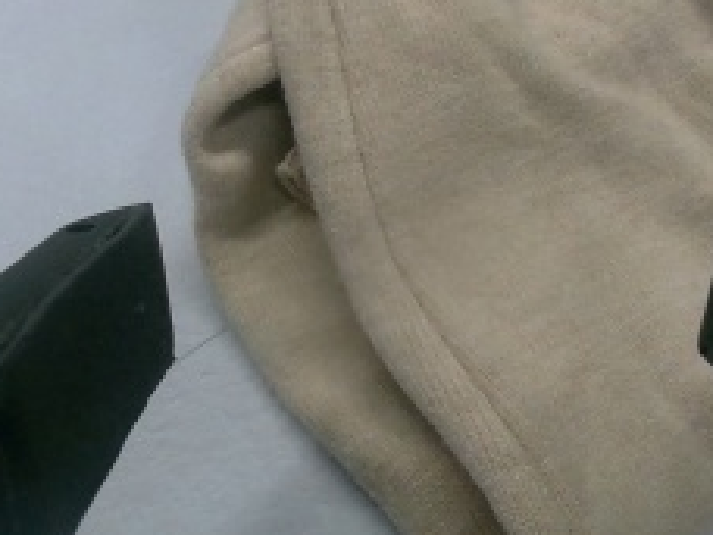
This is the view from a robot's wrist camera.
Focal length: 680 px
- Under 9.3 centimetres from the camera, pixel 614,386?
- nope
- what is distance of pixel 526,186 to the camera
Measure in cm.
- Maybe 16.0 centimetres.
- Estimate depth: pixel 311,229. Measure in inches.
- That's 6.4 inches.
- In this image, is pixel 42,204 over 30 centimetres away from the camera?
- nope
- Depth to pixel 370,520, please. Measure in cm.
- That's 13.0 centimetres.
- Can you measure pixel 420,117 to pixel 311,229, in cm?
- ~3.7 centimetres
